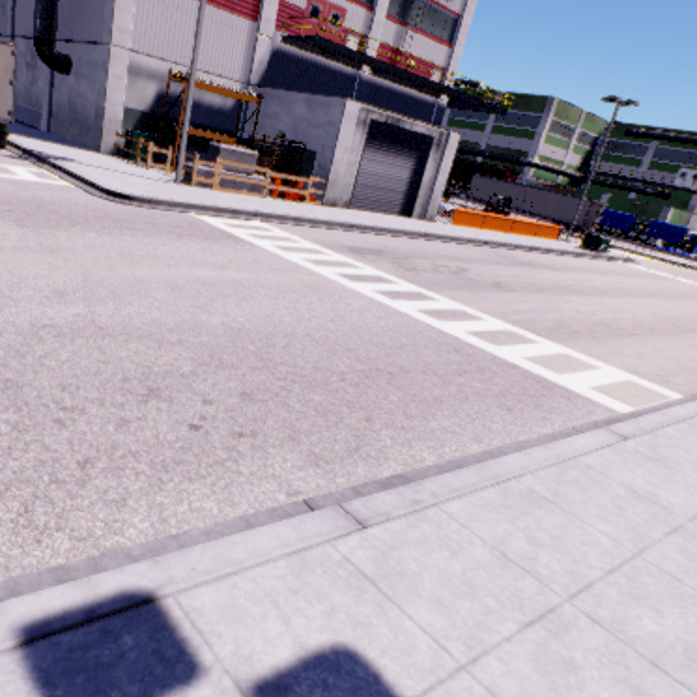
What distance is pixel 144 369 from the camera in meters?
7.08

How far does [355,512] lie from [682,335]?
18.0 m

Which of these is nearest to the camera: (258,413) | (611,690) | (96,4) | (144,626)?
(144,626)

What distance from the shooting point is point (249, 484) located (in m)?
5.31

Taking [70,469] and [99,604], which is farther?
[70,469]

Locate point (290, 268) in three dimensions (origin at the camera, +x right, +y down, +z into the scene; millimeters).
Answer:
(-1521, -1973, 15004)

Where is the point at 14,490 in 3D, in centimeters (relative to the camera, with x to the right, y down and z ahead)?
(-260, 111, 433)

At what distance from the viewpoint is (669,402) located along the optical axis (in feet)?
37.4

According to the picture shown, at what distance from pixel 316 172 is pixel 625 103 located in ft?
90.3

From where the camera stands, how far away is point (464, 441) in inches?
296

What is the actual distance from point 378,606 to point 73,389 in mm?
4046

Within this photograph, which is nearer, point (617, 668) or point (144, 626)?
point (144, 626)

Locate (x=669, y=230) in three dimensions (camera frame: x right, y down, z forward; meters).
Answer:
(36.47, -13.28, 74.32)

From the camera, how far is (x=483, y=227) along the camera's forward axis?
3974 cm

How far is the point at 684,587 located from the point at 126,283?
9002 millimetres

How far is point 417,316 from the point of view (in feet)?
43.7

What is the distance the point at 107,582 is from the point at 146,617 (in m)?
0.35

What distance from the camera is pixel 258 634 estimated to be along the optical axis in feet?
11.1

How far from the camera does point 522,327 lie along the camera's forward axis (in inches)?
586

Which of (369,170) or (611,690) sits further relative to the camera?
(369,170)

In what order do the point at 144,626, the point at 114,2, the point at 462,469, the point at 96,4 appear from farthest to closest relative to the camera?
the point at 96,4 → the point at 114,2 → the point at 462,469 → the point at 144,626

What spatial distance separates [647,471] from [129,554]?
6068 millimetres

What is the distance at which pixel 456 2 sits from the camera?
41.9 meters
